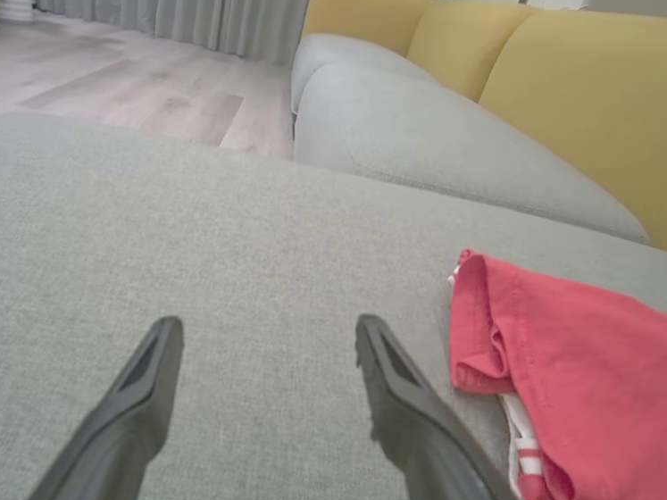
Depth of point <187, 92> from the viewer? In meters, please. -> around 2.141 m
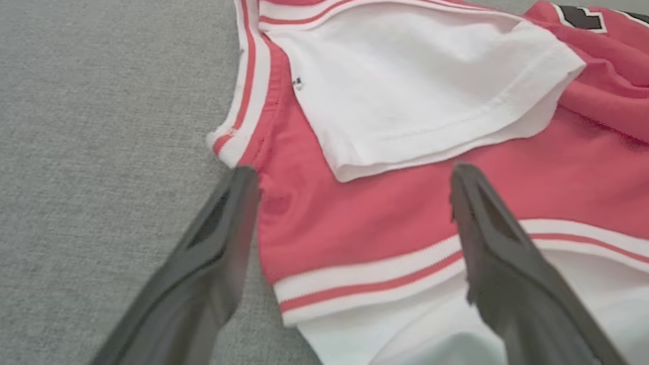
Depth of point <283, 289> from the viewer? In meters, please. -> around 0.162 m
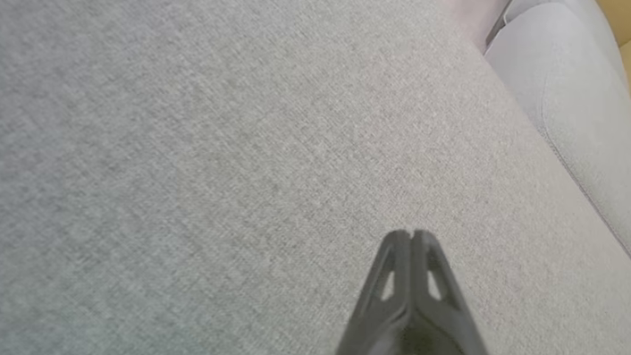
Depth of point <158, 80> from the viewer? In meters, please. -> around 0.160 m
